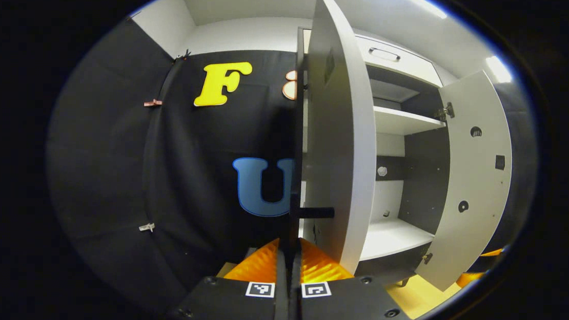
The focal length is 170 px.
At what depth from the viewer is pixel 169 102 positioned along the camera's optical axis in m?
0.674

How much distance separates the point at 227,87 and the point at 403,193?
103.7 cm

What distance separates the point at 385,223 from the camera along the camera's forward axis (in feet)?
1.827

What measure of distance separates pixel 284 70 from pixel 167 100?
0.664 metres

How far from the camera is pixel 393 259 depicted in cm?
44.0

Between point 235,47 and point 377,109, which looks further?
point 235,47

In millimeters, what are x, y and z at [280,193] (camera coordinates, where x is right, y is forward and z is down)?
(-18, 732, 172)

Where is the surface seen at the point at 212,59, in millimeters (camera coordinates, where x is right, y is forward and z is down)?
(-433, 738, -690)

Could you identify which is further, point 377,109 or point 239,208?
point 239,208

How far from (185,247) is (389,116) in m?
1.125

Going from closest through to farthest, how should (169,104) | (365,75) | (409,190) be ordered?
1. (365,75)
2. (409,190)
3. (169,104)

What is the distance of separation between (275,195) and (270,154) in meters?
0.213

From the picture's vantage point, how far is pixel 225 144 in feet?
2.407

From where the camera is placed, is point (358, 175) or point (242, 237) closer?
point (358, 175)

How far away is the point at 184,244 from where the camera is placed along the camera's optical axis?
26.57 inches

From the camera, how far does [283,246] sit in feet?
0.359

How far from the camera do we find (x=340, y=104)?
0.107 meters

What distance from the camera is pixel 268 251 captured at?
0.104 m

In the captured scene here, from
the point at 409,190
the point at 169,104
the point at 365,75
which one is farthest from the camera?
the point at 169,104

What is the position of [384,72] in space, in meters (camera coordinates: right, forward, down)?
(0.293, 0.354, -0.296)

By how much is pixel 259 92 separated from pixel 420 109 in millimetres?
741

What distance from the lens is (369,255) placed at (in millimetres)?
341

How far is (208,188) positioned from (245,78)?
66.5 centimetres
